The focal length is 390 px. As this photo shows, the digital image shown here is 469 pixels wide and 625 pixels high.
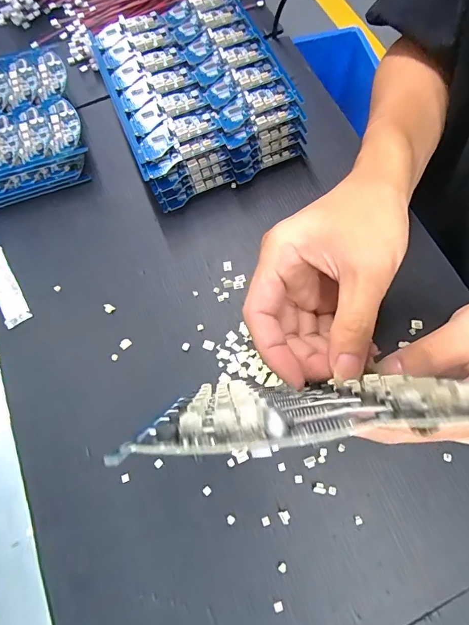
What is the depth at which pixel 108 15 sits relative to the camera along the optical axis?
15.86 inches

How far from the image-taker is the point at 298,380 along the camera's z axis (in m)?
0.196

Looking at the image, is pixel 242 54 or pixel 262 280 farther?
pixel 242 54

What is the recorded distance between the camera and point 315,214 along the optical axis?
0.200 metres

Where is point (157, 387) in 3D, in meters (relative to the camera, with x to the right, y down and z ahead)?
(-0.059, 0.054, 0.313)

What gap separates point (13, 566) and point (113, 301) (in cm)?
18.6

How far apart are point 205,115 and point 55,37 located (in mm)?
256

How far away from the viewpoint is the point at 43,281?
0.336 metres

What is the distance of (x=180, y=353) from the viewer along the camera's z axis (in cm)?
31.7

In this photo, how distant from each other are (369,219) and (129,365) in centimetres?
21.4

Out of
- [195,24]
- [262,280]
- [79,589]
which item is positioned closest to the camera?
[262,280]

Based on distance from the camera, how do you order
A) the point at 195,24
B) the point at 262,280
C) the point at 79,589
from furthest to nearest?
the point at 195,24 → the point at 79,589 → the point at 262,280

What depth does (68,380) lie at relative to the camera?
1.032ft

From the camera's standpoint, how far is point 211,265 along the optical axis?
0.336 meters

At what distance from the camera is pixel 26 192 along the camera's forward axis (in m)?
0.345

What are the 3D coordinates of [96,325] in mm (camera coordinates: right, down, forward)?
(-111, 7, 324)

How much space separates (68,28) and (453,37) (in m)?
0.388

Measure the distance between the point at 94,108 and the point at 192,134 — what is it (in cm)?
16.4

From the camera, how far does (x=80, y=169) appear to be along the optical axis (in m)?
0.357

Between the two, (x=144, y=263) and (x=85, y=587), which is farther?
(x=144, y=263)

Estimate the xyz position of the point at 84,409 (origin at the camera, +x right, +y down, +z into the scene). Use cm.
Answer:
(-11.1, 6.9, 31.0)

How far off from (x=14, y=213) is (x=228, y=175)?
0.198 meters
